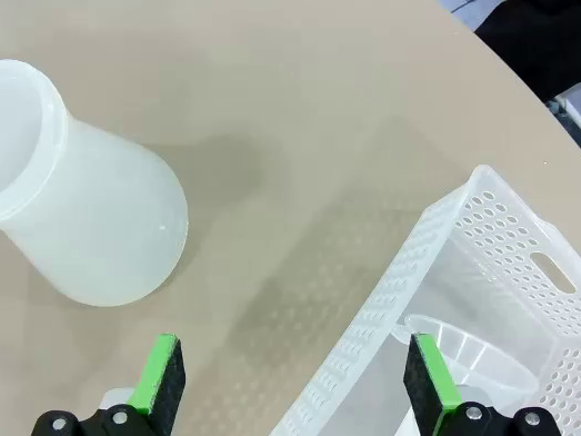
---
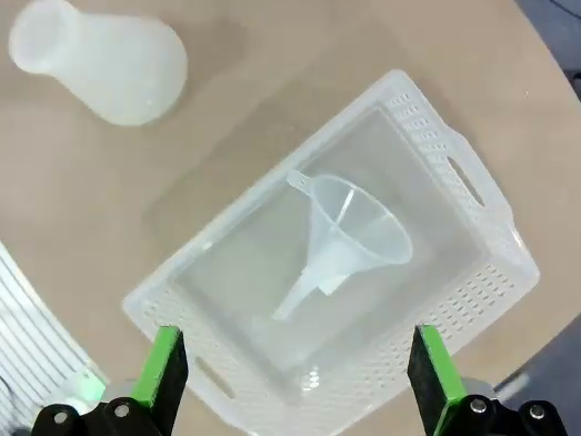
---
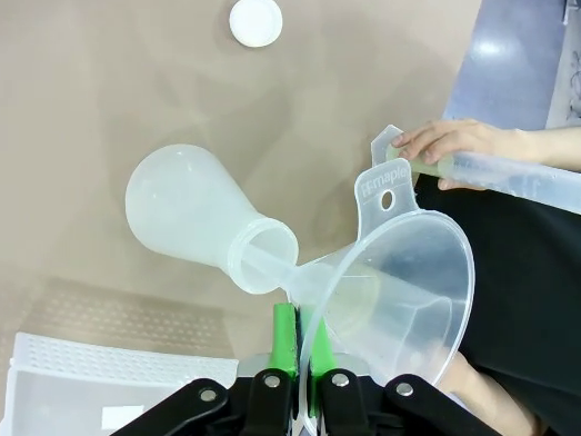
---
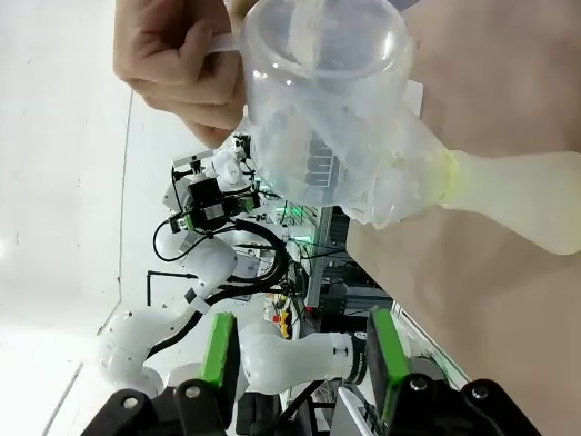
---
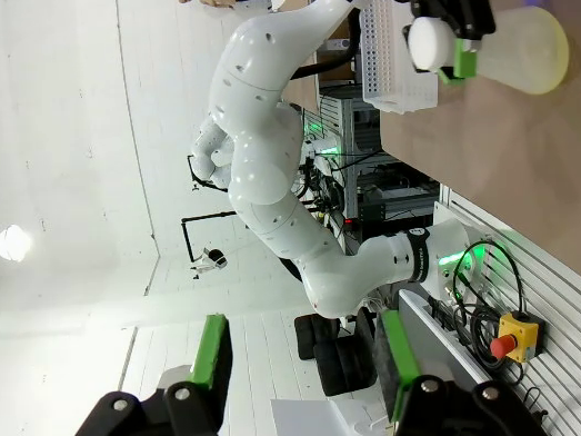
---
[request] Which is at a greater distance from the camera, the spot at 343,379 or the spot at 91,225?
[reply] The spot at 91,225
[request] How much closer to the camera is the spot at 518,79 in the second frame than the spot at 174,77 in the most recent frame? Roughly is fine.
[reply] 3341 mm
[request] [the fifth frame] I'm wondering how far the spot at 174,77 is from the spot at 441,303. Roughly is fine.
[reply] 3485 mm
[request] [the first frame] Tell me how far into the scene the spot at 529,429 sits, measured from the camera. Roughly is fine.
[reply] 77 mm
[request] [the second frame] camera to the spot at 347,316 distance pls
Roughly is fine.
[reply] 384 mm
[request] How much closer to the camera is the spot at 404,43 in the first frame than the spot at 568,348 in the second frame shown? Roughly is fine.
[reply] 932 mm
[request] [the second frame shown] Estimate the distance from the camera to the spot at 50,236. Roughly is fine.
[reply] 377 mm
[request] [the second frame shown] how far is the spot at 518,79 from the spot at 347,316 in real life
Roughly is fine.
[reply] 294 mm
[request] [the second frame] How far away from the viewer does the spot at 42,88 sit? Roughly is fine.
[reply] 351 mm
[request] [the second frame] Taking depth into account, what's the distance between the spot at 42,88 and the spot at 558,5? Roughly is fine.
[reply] 1598 mm
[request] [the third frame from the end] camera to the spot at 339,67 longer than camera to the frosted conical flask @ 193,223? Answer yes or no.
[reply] Yes
